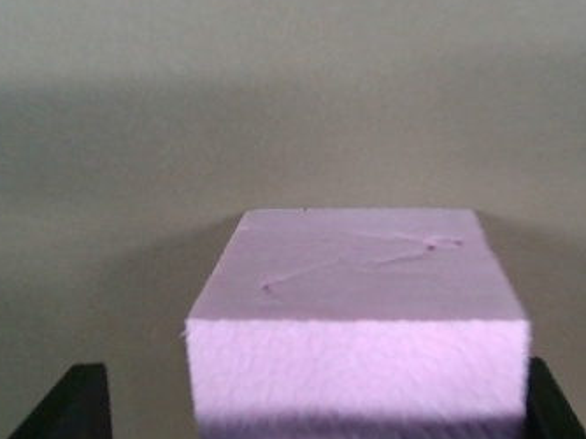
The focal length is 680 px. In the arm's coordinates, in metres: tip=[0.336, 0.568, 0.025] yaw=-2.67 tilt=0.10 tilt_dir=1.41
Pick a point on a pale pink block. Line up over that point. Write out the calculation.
Pale pink block: pixel (353, 357)
Spot straight below the gripper: (311, 369)
Gap right in the image ≈ 0.012 m
Gap up in the image ≈ 0.025 m
Image right, in the arm's axes = (cos(yaw), sin(yaw)) = (cos(-2.67), sin(-2.67)) = (-0.891, -0.454)
Image up, in the arm's axes = (-sin(yaw), cos(yaw)) = (0.454, -0.891)
Move = gap right × image right + gap up × image up = 0.012 × (-0.891, -0.454) + 0.025 × (0.454, -0.891) = (0.001, -0.028) m
Goal = tip + move = (0.336, 0.568) + (0.001, -0.028) = (0.337, 0.540) m
Length of the move = √(0.001² + (-0.028)²) = 0.028 m
Lined up before moving (within 0.02 m)? 0.028 ≥ 0.02, so no
